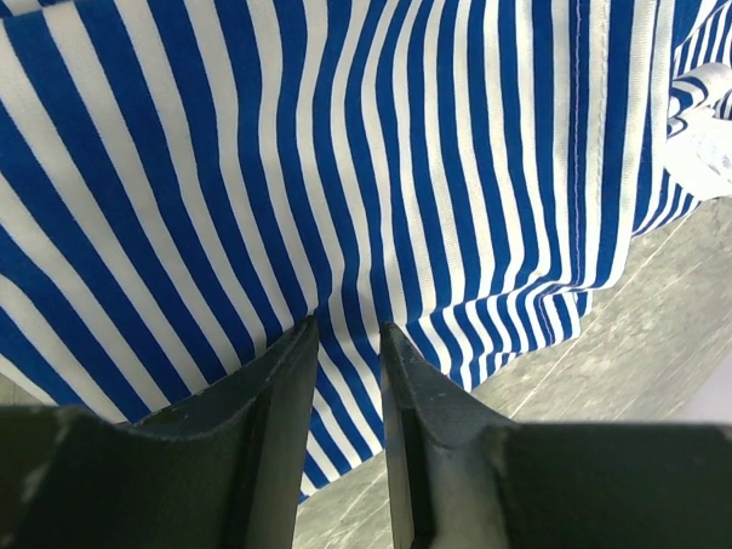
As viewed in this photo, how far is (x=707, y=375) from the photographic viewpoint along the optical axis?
608 millimetres

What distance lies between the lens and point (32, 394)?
11.5 cm

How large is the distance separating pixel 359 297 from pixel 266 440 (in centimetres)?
7.6

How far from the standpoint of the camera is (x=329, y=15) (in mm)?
103

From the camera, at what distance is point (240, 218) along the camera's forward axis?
0.120 metres

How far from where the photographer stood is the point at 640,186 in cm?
16.1

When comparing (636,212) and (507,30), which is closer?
(507,30)

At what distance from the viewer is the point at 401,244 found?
15.0 cm

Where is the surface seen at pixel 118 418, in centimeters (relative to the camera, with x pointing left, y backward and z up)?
(6.8, -12.8, -3.9)

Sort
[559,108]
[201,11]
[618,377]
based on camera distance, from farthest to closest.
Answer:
[618,377] → [559,108] → [201,11]

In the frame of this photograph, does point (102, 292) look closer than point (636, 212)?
Yes

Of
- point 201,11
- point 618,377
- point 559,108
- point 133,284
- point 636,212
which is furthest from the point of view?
point 618,377

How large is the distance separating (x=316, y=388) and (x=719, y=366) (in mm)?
679

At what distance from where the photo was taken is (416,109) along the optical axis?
0.432 feet

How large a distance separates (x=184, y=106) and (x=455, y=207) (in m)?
0.086

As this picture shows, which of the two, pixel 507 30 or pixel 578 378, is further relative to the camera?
pixel 578 378

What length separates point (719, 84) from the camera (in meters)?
0.189

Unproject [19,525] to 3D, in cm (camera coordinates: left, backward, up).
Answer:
(2.2, -3.0, -1.6)

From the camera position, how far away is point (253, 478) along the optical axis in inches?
2.92

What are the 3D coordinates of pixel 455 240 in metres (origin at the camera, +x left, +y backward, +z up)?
(-0.029, -0.157, 0.011)

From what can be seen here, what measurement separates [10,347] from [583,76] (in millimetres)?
168

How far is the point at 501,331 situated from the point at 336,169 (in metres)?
0.104

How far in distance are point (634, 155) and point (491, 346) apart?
8.6cm
